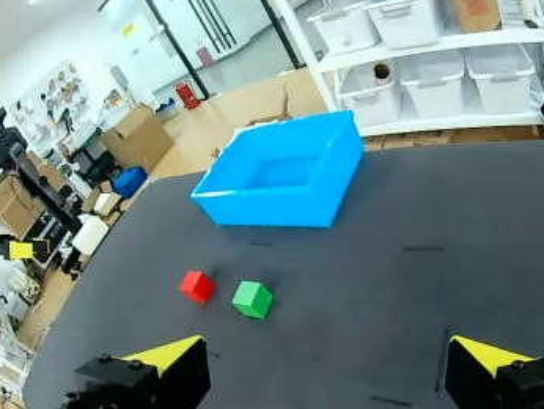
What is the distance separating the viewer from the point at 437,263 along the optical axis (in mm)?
292

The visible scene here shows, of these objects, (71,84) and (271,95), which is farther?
(71,84)

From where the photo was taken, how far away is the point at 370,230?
37.1cm

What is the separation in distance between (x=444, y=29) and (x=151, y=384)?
5.015 feet

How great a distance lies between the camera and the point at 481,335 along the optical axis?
8.58 inches

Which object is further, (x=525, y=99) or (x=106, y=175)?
(x=106, y=175)

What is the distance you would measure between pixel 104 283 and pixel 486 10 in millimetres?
1494

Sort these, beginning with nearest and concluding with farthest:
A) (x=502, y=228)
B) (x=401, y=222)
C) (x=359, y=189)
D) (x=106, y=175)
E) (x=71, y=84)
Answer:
(x=502, y=228)
(x=401, y=222)
(x=359, y=189)
(x=106, y=175)
(x=71, y=84)

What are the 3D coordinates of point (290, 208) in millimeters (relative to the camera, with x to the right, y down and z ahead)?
(22, 5, 415)

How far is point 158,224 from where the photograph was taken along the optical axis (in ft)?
2.218

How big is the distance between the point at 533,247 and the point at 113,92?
509.4 centimetres

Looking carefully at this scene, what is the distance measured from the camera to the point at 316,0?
2.952m

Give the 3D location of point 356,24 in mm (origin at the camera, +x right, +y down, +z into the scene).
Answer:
(333, -808, 1291)

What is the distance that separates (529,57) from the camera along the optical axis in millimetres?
1029

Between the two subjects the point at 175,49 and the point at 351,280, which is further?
the point at 175,49

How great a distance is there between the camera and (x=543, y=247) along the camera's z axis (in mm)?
234

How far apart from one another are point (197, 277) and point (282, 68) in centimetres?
354.9

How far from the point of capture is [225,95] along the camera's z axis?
3.837 m

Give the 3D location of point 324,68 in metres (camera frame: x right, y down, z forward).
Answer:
(0.228, -0.654, 1.488)

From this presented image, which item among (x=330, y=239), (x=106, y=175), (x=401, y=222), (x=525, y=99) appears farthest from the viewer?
(x=106, y=175)

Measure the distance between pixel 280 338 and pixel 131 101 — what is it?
494.0 centimetres

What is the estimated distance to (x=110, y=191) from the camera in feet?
10.953

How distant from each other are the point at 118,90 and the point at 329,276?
4995 millimetres
